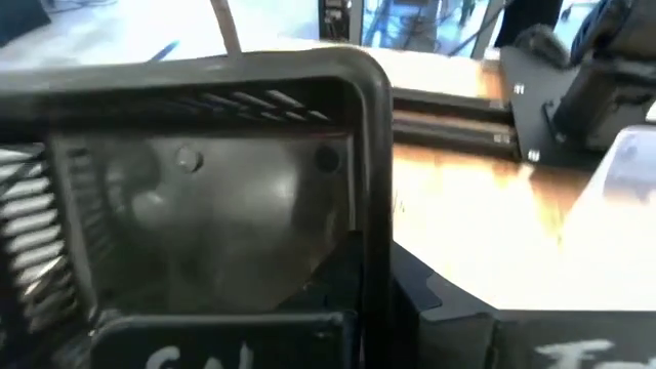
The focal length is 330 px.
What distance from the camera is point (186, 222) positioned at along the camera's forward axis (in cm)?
15.9

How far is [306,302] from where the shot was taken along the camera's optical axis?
61mm

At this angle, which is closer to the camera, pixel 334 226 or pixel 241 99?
pixel 241 99

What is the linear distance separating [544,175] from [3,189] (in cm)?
34.8

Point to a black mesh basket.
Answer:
(205, 195)

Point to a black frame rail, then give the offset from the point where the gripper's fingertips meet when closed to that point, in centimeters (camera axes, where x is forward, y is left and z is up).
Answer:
(462,122), offset (20.0, -11.3, 8.0)

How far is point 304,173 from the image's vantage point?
14.0 centimetres

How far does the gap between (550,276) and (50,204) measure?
0.29 m

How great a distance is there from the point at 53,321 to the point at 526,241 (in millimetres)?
290

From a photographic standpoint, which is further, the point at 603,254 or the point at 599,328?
the point at 603,254

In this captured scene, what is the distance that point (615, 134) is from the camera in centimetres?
26.7

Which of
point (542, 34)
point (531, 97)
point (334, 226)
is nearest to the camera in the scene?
point (334, 226)

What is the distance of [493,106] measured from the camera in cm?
30.7

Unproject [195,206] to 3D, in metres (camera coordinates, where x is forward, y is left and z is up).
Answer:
(0.155, 0.064, -0.009)

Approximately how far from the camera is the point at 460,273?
0.722 feet

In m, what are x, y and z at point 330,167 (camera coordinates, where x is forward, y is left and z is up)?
(0.137, 0.000, 0.008)

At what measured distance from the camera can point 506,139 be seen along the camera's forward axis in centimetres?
29.0

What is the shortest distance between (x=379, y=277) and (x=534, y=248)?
8.17 inches

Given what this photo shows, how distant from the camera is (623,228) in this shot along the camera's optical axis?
0.24 metres
